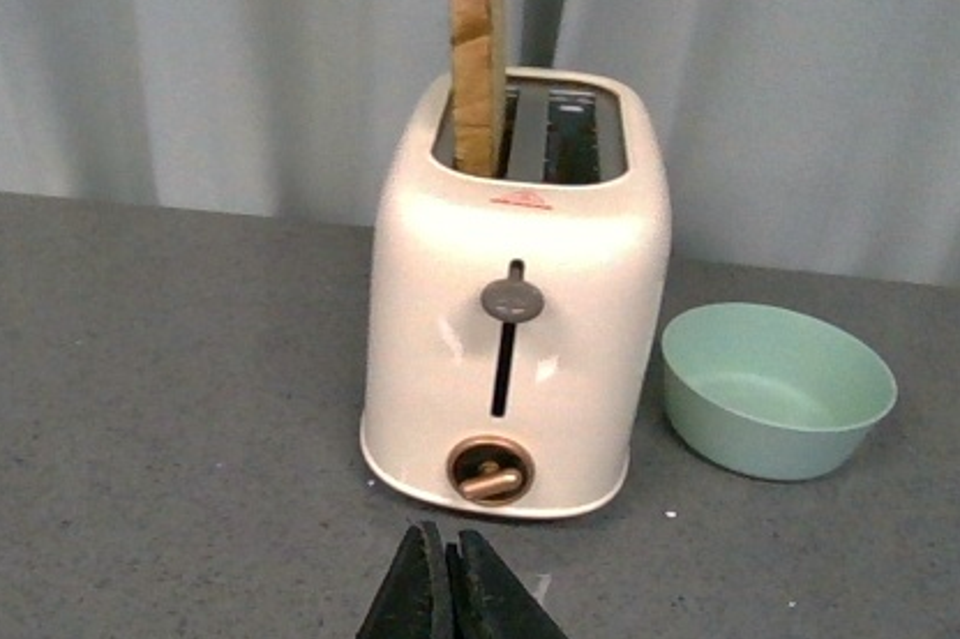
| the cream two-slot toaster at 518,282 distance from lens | 35.1 cm. |
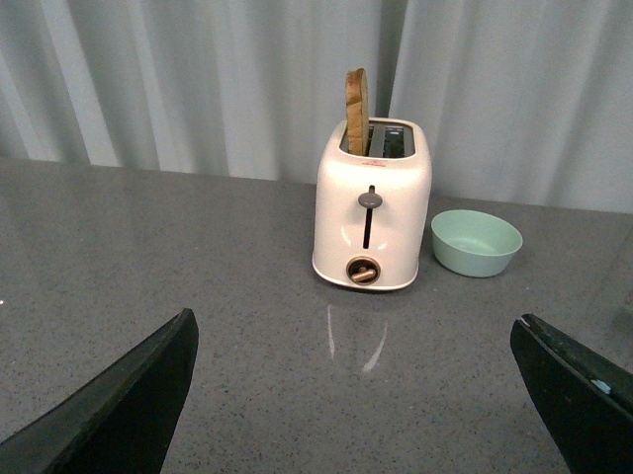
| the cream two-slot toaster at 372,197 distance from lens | 39.0 cm. |
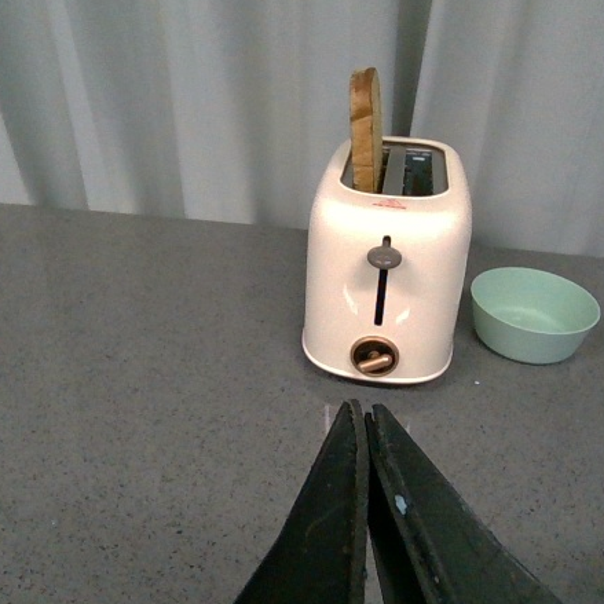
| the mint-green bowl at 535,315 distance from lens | 57.2 cm. |
